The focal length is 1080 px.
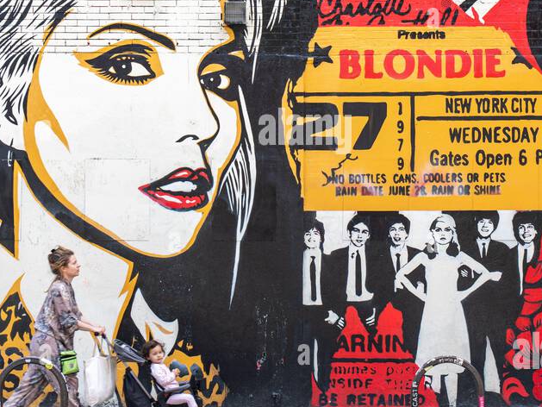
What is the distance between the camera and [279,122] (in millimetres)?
11475

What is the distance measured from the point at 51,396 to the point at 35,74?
3.39 metres

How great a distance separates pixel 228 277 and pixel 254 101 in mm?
1877

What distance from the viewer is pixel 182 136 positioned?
11.5m

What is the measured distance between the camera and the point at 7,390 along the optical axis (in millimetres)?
11562

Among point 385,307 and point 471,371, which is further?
point 385,307

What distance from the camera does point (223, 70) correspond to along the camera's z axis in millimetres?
11500

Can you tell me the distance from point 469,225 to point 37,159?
4609 mm

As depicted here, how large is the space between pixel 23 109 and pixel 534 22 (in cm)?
549

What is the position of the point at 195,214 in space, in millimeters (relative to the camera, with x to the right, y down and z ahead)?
(-798, 112, 11484)

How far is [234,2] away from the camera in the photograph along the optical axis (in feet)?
37.6

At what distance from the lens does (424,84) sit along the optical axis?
11.4m

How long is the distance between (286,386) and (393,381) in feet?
3.67

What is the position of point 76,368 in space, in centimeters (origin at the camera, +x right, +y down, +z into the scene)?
(-176, 149, 991)

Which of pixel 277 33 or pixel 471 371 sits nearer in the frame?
pixel 471 371

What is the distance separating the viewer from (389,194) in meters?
11.4

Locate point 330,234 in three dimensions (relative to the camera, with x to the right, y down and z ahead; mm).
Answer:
(628, 322, 11430)

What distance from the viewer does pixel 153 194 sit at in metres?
11.5

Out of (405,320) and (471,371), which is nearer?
(471,371)

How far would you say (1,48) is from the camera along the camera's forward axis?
38.0ft

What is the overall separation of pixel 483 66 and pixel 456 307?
2.55 m
